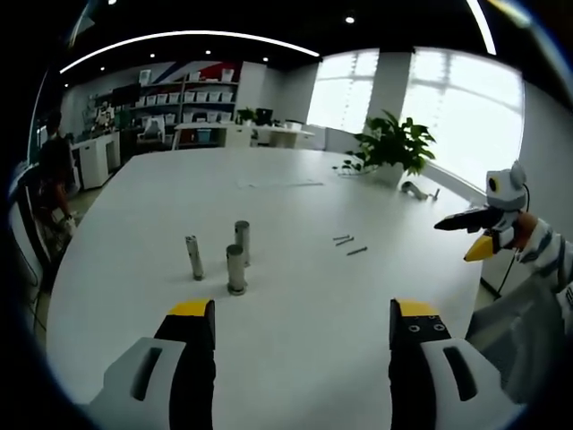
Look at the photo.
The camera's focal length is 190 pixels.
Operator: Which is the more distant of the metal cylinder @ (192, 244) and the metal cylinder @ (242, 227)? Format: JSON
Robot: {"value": "metal cylinder @ (242, 227)"}
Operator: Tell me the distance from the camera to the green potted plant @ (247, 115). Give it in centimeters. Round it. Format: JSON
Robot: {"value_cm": 289}
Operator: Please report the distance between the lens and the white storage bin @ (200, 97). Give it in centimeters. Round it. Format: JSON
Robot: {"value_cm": 372}
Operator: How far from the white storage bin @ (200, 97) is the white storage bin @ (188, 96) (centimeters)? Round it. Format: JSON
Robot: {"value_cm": 36}
